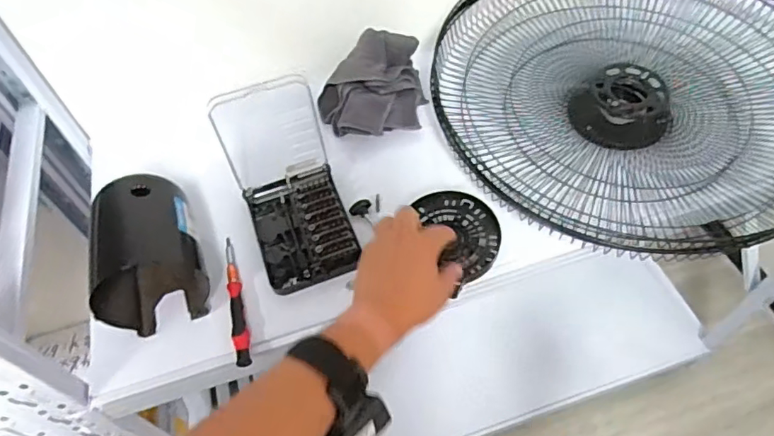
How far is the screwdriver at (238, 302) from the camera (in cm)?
59.8
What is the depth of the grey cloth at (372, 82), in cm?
74.0
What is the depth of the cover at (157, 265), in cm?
59.5
